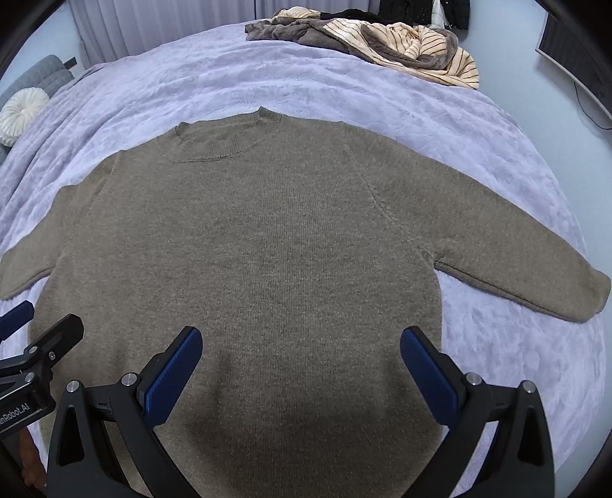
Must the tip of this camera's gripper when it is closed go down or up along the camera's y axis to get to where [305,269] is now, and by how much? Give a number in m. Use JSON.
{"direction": "up", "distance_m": 0.031}

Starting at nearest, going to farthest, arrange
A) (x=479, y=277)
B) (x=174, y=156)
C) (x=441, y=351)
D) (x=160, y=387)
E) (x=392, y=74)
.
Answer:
(x=160, y=387) → (x=441, y=351) → (x=479, y=277) → (x=174, y=156) → (x=392, y=74)

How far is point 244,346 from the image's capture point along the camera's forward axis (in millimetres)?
146

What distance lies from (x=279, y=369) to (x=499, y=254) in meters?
0.23

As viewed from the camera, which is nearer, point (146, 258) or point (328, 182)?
point (146, 258)

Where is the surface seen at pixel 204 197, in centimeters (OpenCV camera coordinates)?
(-9.3, -6.2, 20.8)

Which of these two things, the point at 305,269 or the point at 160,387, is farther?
the point at 305,269

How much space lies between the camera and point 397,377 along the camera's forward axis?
133mm

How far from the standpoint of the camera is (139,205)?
205mm

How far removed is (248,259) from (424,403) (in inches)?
6.54

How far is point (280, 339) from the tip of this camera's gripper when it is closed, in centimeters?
2.8

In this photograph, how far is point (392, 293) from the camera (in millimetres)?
162

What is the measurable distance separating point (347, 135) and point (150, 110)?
0.37 m

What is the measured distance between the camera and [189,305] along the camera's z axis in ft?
0.52

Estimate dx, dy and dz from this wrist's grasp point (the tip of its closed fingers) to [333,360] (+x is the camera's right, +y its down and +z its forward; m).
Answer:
(0.019, 0.027, 0.012)

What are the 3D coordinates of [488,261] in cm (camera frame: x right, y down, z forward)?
(17.6, -0.1, 17.1)

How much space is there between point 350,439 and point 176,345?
0.12 m

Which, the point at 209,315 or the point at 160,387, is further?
the point at 209,315

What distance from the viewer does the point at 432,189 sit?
208 millimetres

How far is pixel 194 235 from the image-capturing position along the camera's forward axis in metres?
0.19

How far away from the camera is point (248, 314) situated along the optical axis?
0.16 meters

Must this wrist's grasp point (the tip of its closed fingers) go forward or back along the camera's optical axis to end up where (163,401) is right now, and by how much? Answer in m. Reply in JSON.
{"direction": "back", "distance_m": 0.064}

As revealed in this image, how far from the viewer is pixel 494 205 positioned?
0.650 feet

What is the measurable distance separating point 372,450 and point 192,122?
415 millimetres

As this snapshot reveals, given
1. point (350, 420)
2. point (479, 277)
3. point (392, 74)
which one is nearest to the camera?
point (350, 420)

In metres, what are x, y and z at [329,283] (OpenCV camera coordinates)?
(0.020, 0.015, 0.167)

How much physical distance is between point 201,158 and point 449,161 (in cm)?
29.7
